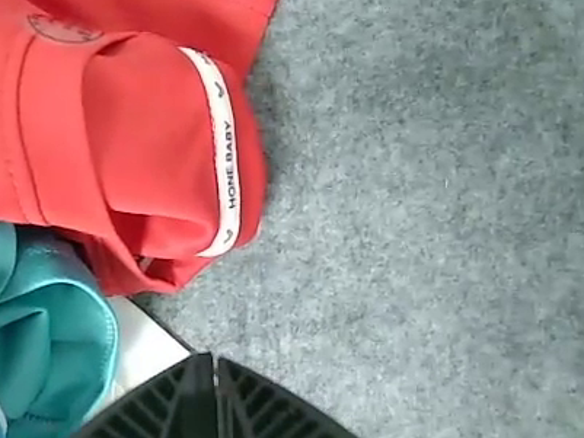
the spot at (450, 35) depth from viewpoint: 10 in
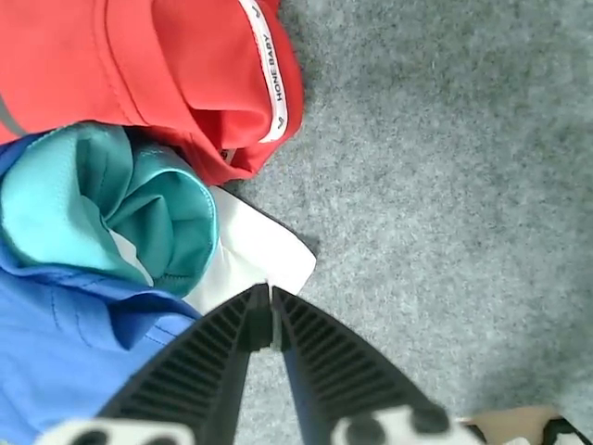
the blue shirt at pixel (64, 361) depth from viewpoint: 6 in
